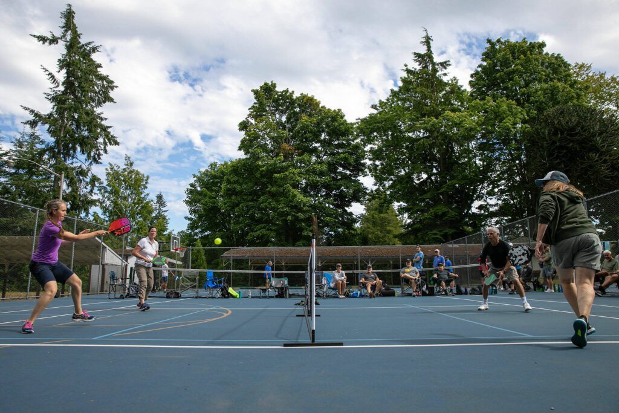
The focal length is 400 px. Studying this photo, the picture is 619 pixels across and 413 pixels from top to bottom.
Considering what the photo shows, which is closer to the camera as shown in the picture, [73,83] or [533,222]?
[533,222]

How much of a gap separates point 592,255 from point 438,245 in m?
21.9

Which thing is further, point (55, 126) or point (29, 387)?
point (55, 126)

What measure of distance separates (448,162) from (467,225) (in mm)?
5433

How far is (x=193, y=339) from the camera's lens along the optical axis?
4957mm

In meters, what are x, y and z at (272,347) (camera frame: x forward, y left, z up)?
(4.38, 0.41, -1.54)

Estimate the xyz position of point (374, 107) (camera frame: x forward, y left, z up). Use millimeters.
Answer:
(34906, -5675, 8658)

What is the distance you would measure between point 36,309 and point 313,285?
12.5ft

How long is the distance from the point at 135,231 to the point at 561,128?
43499 millimetres

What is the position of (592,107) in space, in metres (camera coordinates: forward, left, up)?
(27.88, -19.71, 6.91)

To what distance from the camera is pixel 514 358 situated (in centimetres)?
354

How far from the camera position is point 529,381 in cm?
279

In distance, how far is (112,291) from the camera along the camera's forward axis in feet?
65.3

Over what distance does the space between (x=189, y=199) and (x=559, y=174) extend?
4636 cm

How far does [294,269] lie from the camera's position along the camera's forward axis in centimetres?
2598

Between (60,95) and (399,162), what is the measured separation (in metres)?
27.0

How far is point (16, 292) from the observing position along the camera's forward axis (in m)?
12.7

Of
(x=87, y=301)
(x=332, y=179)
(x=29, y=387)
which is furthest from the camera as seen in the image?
(x=332, y=179)

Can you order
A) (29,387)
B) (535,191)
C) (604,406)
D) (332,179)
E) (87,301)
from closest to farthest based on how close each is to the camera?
(604,406) < (29,387) < (87,301) < (535,191) < (332,179)

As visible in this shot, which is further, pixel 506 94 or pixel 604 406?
pixel 506 94

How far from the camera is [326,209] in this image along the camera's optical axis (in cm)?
3381

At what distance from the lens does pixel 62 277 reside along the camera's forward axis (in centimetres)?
581

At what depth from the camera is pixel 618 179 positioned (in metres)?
25.0
